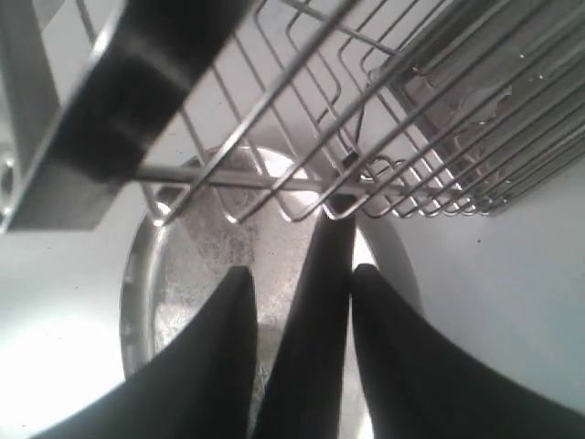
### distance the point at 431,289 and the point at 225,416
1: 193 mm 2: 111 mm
1: 193 mm

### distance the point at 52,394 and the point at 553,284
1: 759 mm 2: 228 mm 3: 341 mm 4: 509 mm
4: 509 mm

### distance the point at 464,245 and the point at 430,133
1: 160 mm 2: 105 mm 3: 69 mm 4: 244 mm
3: 69 mm

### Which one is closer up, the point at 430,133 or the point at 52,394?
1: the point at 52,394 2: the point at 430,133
2: the point at 430,133

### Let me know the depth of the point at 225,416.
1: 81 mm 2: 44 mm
1: 81 mm

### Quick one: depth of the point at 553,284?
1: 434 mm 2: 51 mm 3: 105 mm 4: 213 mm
4: 213 mm

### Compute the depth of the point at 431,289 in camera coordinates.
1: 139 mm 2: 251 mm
2: 251 mm

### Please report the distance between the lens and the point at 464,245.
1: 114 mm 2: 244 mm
2: 244 mm

